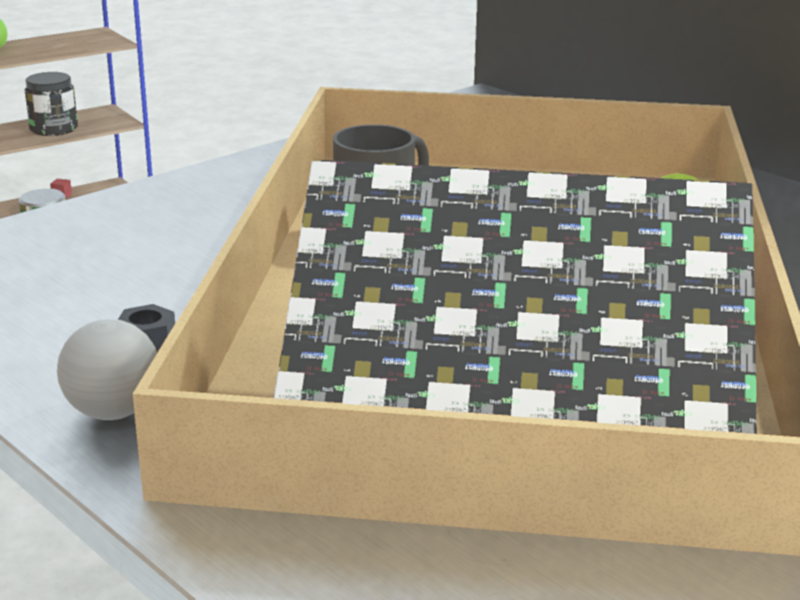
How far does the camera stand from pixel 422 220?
82.9 centimetres

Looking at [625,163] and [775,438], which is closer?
[775,438]

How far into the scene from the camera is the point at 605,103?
123.8 centimetres

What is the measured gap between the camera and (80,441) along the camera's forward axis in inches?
32.74

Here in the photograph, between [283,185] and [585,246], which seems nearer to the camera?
[585,246]

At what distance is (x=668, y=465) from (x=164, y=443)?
0.29 meters

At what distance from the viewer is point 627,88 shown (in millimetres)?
1380

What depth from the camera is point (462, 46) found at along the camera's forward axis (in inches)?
160.95

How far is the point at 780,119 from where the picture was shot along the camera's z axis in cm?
125.3

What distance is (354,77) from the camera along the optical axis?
377.5 centimetres

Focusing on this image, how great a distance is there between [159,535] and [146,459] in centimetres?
4.7

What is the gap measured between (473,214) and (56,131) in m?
1.69

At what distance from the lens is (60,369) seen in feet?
2.72

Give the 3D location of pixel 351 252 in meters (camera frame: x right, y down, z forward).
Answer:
(-0.031, -0.030, 0.822)

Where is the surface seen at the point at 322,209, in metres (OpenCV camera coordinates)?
(-0.051, -0.059, 0.837)

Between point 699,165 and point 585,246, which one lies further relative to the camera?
point 699,165

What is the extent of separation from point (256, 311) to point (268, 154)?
0.36 metres

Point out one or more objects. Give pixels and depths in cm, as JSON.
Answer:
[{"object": "box", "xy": [525, 295], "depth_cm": 79.9}]
